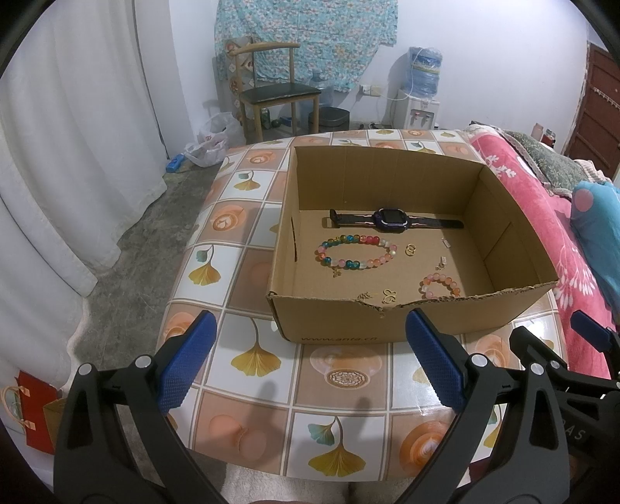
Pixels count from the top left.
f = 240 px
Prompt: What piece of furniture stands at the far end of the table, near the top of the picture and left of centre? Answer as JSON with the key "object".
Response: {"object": "chair"}

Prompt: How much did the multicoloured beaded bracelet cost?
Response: The photo doesn't show what the bracelet cost, so I can't tell.

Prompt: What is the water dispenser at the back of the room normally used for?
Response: It is normally used for dispensing drinking water.

Prompt: pixel (350, 119) vs pixel (433, 313), which is further away
Response: pixel (350, 119)

